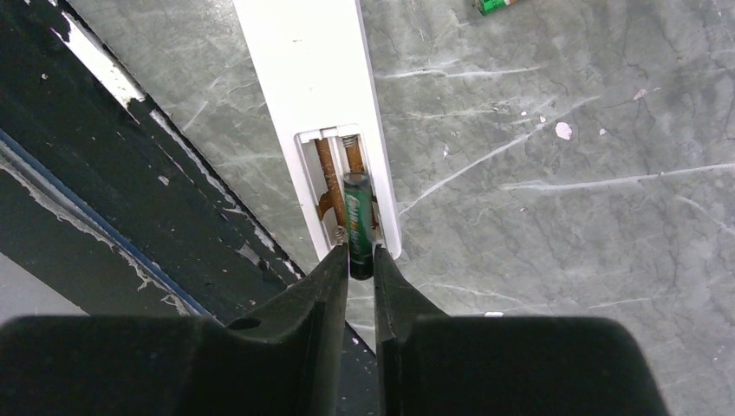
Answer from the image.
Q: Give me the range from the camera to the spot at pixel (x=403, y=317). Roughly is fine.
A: 8 cm
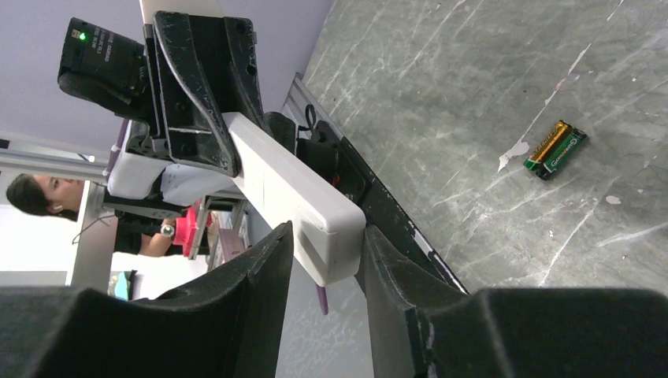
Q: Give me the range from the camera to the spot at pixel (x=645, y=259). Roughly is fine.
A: 21 cm
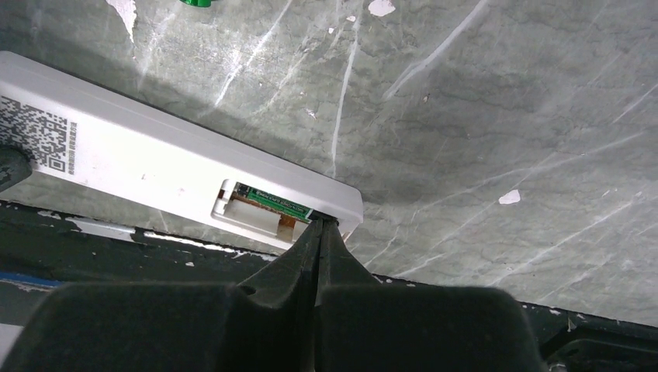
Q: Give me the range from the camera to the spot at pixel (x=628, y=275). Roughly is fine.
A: 19 cm
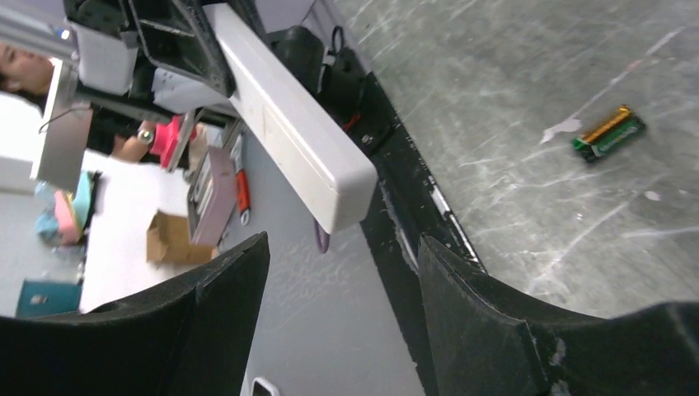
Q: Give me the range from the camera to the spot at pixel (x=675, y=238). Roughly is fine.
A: 23 cm
